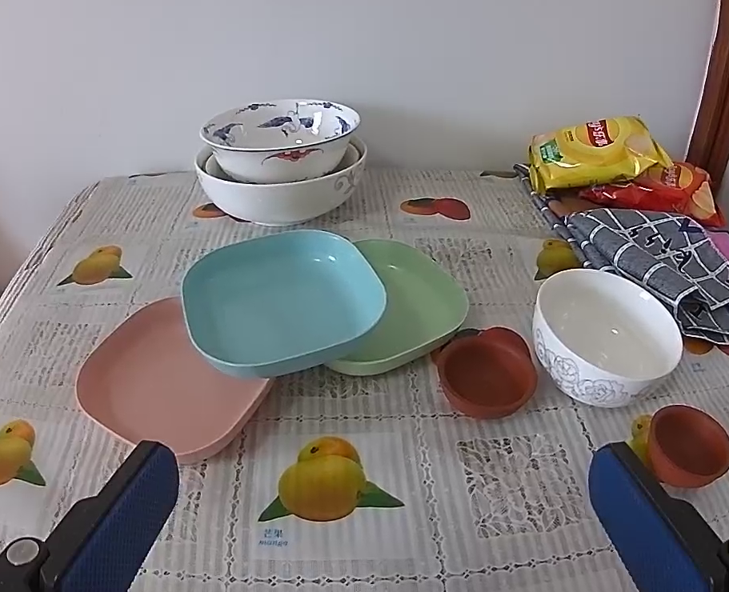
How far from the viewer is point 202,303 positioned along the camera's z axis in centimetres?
37.0

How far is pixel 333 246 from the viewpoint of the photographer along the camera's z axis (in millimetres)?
405

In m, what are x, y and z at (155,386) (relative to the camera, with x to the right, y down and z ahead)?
(-0.158, 0.068, 0.345)

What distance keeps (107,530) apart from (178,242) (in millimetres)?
475

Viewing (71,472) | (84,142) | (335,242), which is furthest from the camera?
(84,142)

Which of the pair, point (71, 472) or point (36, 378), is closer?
point (71, 472)

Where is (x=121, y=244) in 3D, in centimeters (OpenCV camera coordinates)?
(-27.4, -5.9, 50.5)

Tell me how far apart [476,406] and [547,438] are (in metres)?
0.07

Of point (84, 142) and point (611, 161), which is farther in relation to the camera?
point (84, 142)

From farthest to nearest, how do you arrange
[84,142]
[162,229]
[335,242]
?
[84,142] > [162,229] > [335,242]

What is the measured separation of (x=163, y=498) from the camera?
9.8 cm

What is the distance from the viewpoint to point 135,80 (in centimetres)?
57.7

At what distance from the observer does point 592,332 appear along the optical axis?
38.1cm

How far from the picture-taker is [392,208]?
576 mm

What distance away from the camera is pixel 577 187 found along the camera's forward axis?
24.10 inches

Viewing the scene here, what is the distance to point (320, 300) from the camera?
386mm

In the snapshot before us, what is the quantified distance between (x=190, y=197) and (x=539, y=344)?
1.508ft

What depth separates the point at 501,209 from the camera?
593 millimetres

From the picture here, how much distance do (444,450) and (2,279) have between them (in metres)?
0.83

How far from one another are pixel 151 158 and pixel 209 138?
17.7cm

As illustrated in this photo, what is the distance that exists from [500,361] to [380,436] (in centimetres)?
10.7

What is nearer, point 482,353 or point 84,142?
point 482,353

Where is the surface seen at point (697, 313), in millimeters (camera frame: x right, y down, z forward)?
(327, 15, 406)
